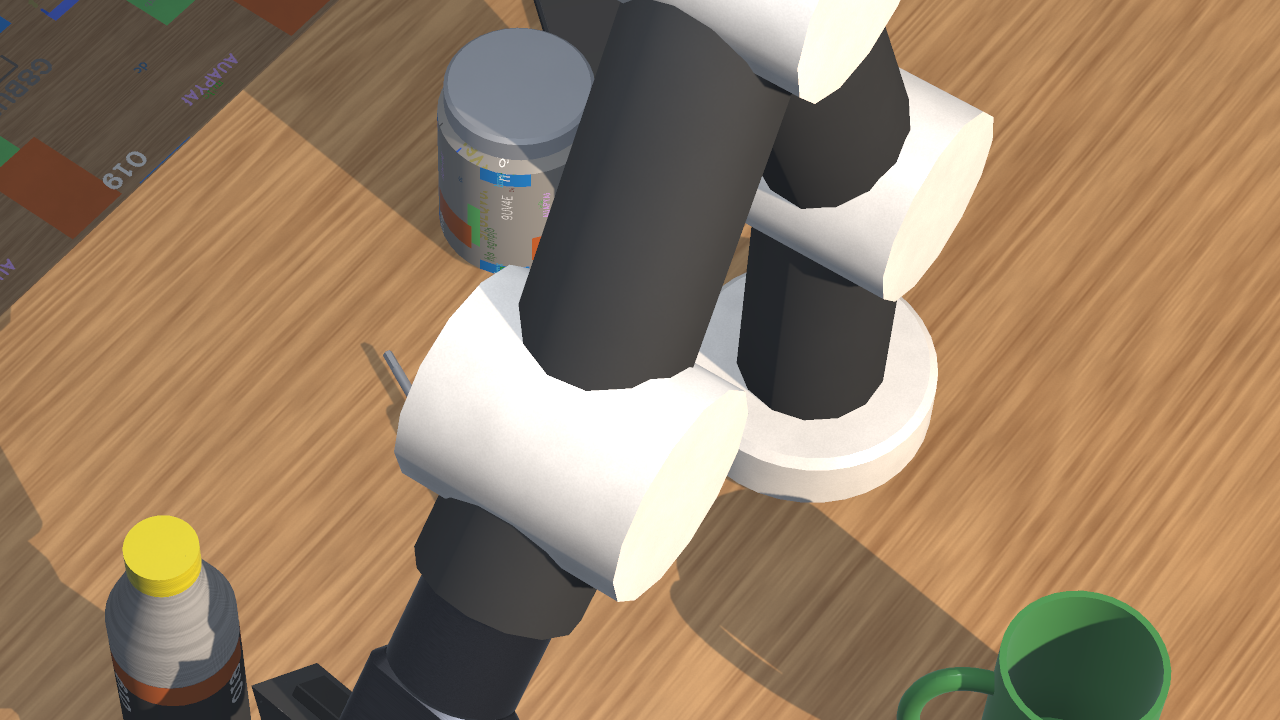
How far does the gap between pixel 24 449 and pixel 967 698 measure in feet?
1.46

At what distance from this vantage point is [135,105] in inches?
101.21

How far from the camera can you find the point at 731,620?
1468 mm

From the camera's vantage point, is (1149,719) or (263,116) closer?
(1149,719)

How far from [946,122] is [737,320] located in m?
0.21

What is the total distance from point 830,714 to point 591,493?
315 mm

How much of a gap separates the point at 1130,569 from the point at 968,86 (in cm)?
28.8

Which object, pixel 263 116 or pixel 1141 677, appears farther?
pixel 263 116

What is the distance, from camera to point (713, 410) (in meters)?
1.18

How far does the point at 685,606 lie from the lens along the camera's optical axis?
4.828ft

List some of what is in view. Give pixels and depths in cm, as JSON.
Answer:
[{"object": "jar", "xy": [506, 141], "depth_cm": 148.8}]

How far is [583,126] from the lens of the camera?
1.17 meters

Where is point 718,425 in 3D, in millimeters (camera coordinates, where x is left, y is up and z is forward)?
(-29, -24, 1195)

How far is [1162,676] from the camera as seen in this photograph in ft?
4.40

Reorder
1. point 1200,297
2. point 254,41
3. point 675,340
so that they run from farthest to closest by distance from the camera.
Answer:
point 254,41 > point 1200,297 > point 675,340

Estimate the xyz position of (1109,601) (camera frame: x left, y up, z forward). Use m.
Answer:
(-0.194, -0.100, 1.356)

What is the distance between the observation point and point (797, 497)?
4.915ft

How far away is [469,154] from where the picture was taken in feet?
4.94
